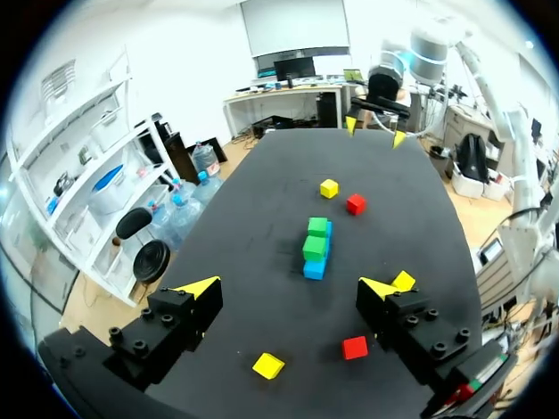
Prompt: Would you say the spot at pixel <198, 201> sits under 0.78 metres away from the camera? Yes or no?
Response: no

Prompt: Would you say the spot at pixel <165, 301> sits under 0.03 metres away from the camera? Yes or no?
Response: no

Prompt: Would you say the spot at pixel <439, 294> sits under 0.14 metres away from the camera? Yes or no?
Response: no

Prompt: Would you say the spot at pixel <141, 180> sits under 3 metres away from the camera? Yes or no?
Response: yes

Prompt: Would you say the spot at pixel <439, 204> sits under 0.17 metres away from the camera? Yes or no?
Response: no

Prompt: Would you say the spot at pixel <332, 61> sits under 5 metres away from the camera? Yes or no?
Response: yes

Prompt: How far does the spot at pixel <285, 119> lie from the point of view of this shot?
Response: 2.8 metres

